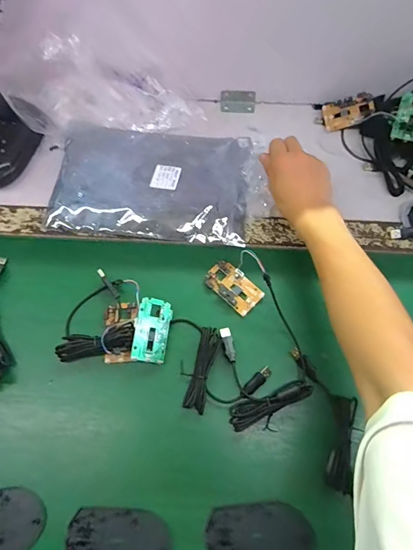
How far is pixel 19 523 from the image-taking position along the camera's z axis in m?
0.401

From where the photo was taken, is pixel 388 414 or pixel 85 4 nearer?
pixel 388 414

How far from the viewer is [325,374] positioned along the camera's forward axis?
1.485ft

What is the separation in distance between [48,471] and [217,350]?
23.8 centimetres

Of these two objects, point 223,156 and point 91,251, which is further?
point 223,156

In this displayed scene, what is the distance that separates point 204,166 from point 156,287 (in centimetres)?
21.4

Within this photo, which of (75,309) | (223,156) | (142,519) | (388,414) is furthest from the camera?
(223,156)

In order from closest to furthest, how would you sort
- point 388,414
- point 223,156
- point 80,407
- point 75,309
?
point 388,414 → point 80,407 → point 75,309 → point 223,156

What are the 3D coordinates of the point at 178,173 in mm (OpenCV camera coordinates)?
(-44, -159, 575)

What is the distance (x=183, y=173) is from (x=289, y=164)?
17.5cm

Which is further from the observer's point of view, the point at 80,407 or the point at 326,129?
the point at 326,129

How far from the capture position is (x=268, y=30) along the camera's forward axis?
56.8 cm

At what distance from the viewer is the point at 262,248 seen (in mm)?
526

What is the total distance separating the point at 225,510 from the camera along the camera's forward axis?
40.4cm

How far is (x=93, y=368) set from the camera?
0.473 metres

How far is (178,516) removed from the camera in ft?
1.315

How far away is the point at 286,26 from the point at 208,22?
12.2cm

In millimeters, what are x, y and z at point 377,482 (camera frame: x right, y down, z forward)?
(121, 147, 259)

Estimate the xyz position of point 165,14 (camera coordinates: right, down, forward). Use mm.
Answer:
(-60, -385, 541)

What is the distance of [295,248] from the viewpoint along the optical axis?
52.7cm

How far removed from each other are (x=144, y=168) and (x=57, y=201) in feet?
0.462

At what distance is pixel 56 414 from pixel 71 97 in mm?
469

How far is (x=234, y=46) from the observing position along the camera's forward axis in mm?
584
